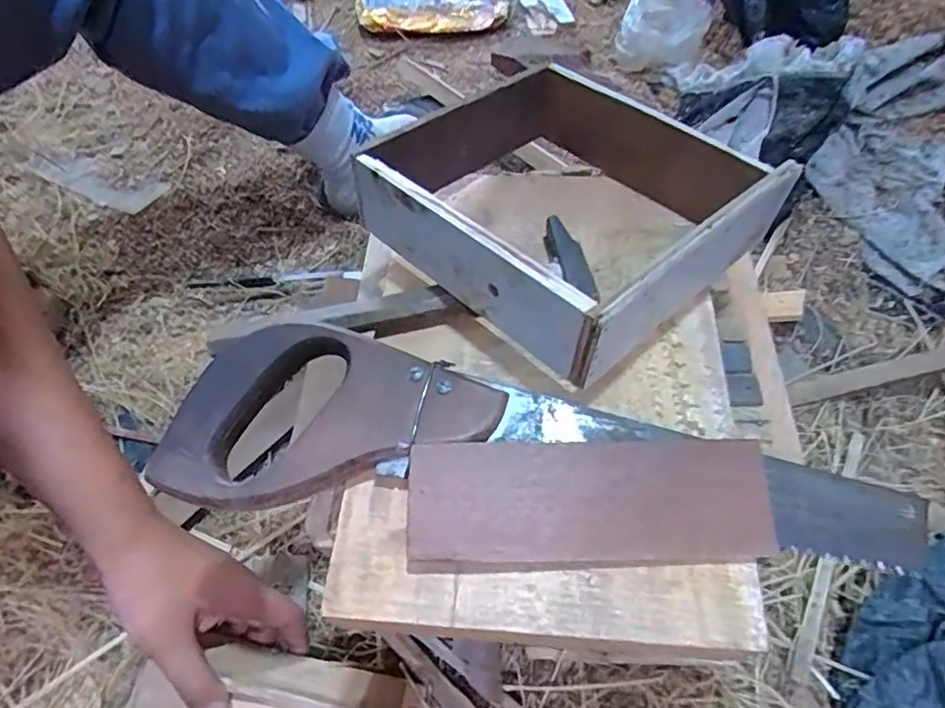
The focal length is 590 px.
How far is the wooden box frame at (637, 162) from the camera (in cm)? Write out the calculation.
Edges: (354, 167), (799, 173)
Real size ≈ 25.8 cm
Apparent size = √((799 - 354)² + (173 - 167)²) = 445 px
Distance from the camera = focal length × real size / apparent size = 590 × 25.8 / 445 = 34.2 cm
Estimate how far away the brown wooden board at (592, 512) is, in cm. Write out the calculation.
Edges: (406, 509), (770, 500)
Real size ≈ 16.3 cm
Apparent size = √((770 - 406)² + (509 - 500)²) = 364 px
Distance from the camera = focal length × real size / apparent size = 590 × 16.3 / 364 = 26.4 cm
